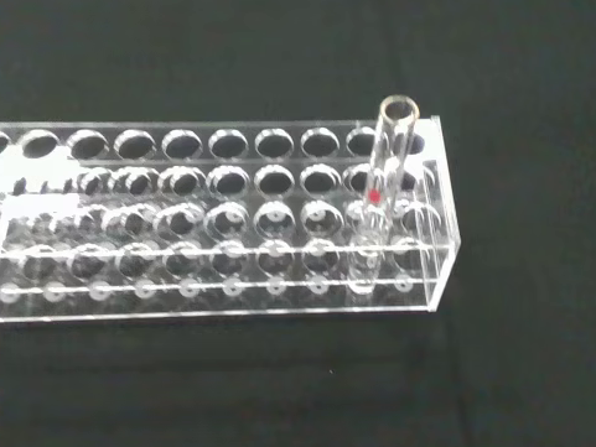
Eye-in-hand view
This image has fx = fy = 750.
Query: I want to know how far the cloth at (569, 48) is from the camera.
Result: 538 mm.
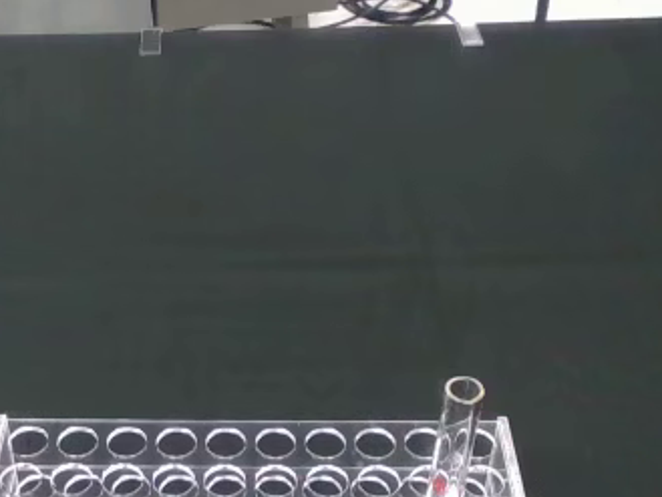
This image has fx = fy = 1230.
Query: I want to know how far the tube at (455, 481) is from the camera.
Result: 535 mm.
